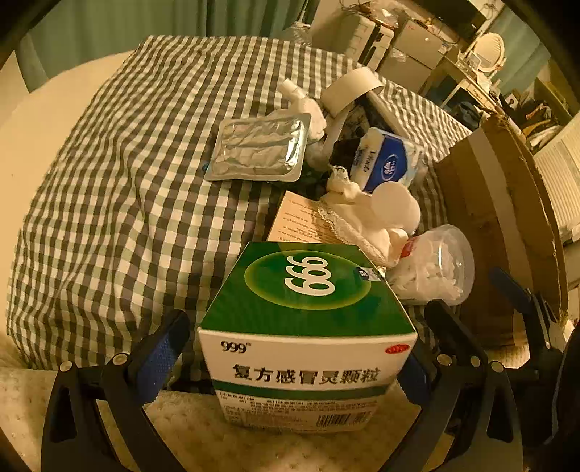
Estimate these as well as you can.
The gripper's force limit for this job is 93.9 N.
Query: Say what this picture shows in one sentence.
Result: A robot gripper is at a green and white 999 medicine box, above a checked cloth with assorted small items on it.
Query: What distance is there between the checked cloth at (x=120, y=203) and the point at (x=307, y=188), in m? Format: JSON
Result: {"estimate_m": 0.178}
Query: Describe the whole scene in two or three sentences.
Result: A green and white box with Chinese writing sits between two black gripper fingers in the foreground. Behind it, a black and white checked cloth holds a pile of small items, including a silver blister pack, a roll of tape and a clear plastic container. A cardboard box stands on the right, and a cluttered room with a round mirror is visible in the background.
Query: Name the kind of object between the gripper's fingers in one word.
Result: Box
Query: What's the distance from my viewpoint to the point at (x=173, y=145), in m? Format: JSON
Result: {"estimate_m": 0.193}
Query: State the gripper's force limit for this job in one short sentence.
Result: The gripper's force limit is 93.9 N.
